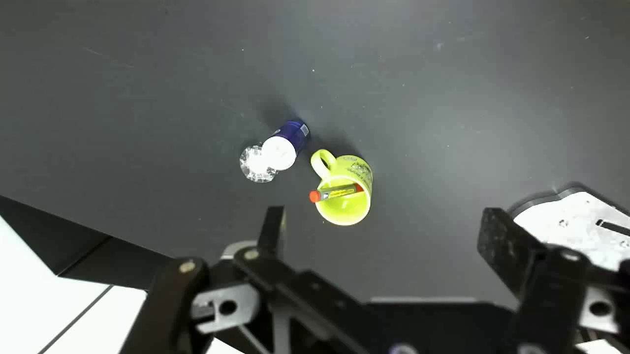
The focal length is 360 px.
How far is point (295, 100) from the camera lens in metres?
0.606

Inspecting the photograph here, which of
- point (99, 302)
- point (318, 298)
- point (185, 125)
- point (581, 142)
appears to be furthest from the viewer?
point (99, 302)

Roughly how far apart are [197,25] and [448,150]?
0.457m

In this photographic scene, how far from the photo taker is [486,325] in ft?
0.288

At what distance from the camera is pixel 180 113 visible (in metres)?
0.655

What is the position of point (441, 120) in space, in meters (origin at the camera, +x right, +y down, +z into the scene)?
(0.199, -0.094, 0.577)

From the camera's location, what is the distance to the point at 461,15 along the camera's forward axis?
0.513 meters

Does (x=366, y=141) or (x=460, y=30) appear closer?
(x=460, y=30)

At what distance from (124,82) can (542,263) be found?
2.324 ft

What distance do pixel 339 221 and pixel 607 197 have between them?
1.420 ft

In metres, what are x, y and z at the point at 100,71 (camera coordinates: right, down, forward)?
(-0.390, -0.194, 0.649)

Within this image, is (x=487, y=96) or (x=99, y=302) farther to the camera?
(x=99, y=302)

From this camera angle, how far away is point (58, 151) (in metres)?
0.740

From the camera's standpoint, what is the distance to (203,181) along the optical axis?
2.319ft

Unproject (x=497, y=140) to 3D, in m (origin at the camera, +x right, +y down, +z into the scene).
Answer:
(0.287, -0.062, 0.575)

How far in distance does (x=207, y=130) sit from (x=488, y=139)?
48.1 cm

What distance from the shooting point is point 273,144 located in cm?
53.2

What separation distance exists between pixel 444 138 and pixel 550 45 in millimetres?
189

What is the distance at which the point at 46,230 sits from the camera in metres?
1.039

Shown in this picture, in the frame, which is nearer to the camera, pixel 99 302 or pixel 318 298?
pixel 318 298

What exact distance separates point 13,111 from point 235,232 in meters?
0.501

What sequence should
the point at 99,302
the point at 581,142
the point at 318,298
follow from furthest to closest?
the point at 99,302 → the point at 581,142 → the point at 318,298

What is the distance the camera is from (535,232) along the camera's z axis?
60.8cm
